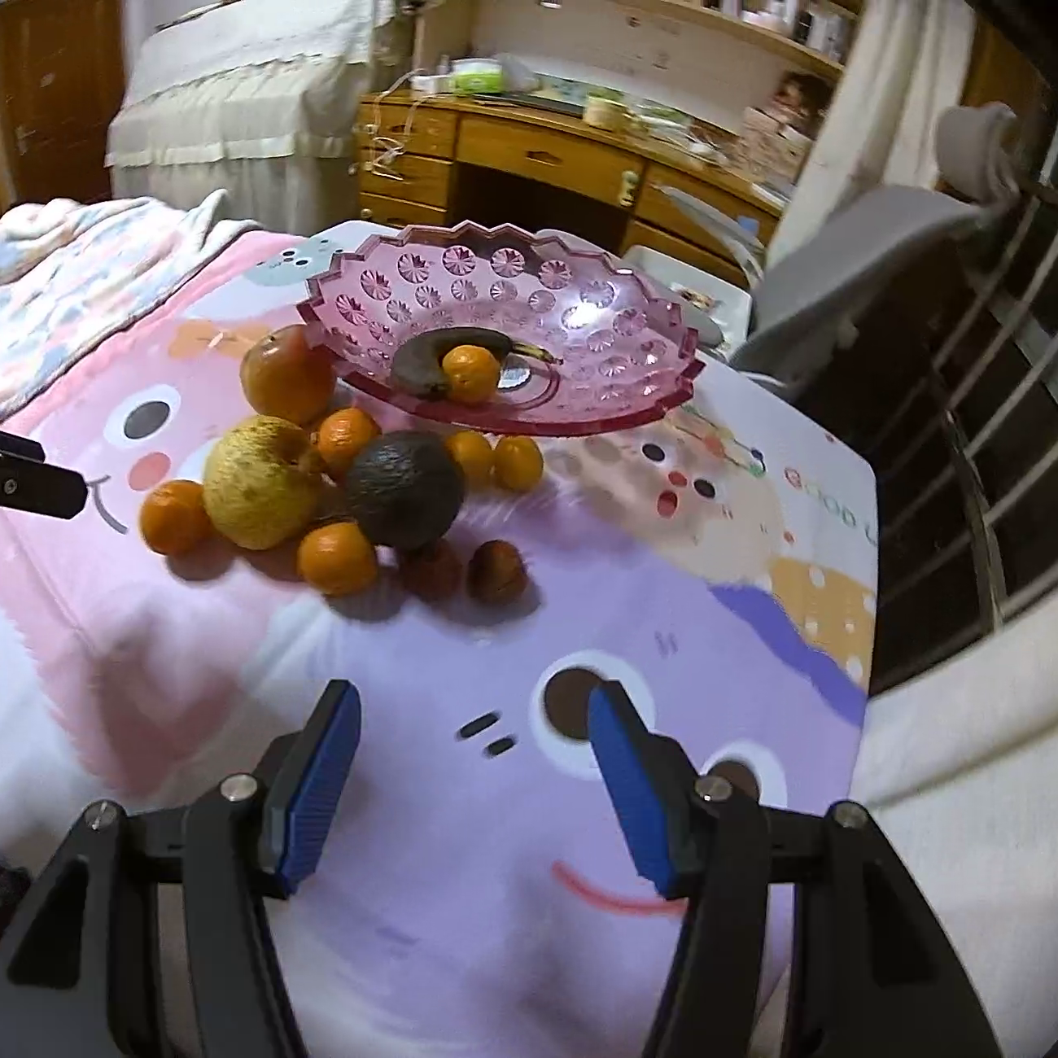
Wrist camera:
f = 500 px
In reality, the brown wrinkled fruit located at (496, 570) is 0.03 m wide.
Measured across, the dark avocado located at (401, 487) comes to 0.05 m.
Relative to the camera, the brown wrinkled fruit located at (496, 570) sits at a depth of 0.25 m.
